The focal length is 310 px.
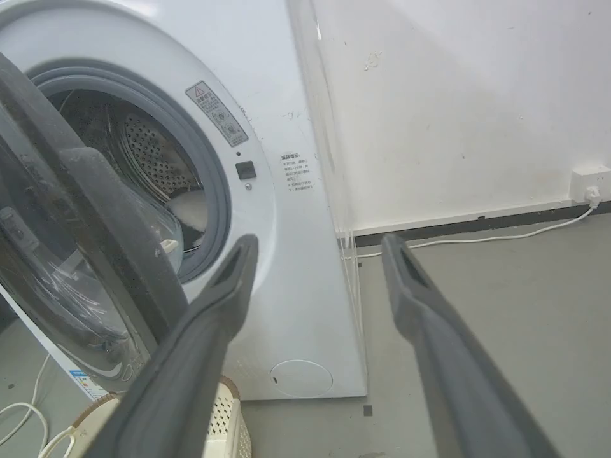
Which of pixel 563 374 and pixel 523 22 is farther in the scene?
pixel 523 22

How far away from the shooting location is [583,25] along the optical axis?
26.63 inches

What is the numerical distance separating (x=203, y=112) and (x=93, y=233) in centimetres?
22.6

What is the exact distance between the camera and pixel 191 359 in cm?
6.8

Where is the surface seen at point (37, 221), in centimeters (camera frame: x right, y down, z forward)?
(-41.0, -1.1, 46.7)

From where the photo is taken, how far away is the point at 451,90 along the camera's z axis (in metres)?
0.78

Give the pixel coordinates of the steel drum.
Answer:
[151, 152]

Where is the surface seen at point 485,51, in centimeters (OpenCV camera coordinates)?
(43.7, -43.4, 73.2)

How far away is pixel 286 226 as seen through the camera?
0.41m

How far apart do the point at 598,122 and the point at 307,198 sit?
0.90m

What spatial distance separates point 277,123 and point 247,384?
0.49m

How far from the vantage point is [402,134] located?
2.801 ft

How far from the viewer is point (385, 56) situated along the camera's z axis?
2.522 ft

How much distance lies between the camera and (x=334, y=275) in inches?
17.17

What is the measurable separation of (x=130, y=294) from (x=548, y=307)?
823 millimetres

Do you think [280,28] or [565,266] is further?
[565,266]

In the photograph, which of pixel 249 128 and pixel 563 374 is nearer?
pixel 249 128

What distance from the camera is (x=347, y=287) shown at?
1.484ft
